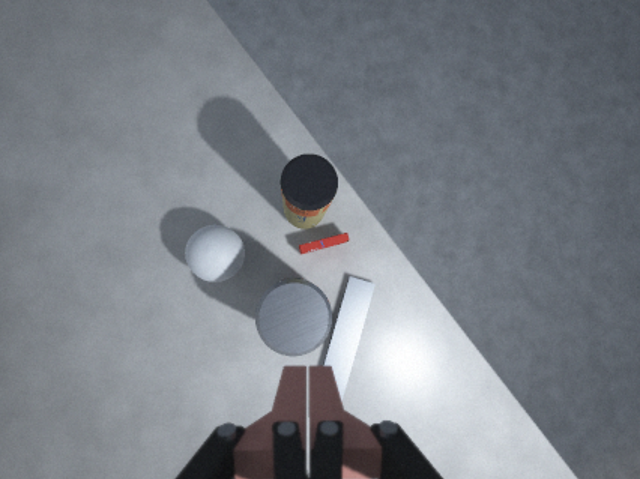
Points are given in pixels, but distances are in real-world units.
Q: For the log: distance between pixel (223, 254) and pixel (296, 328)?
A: 11.7 cm
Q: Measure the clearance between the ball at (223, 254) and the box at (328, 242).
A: 6.5 cm
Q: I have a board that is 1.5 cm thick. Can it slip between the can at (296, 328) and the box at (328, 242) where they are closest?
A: Yep
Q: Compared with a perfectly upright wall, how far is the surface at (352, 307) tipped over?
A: 90 deg
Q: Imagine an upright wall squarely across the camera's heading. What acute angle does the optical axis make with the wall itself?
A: 8 deg
